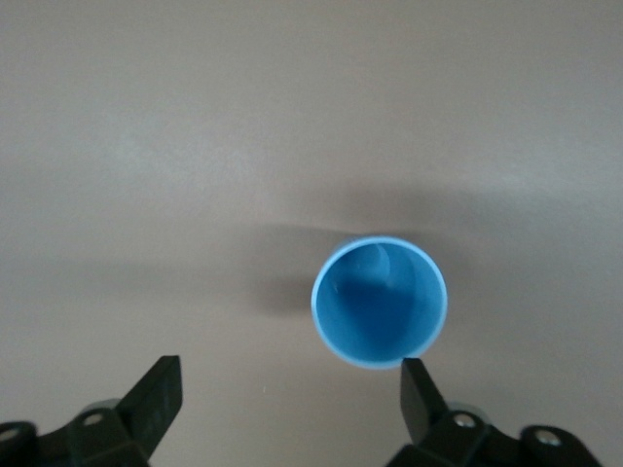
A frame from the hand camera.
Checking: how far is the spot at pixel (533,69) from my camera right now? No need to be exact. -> 30cm.
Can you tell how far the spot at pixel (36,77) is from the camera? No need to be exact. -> 30cm.
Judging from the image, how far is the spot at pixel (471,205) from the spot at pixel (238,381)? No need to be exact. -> 25cm.
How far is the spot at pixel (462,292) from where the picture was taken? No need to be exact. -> 32cm.
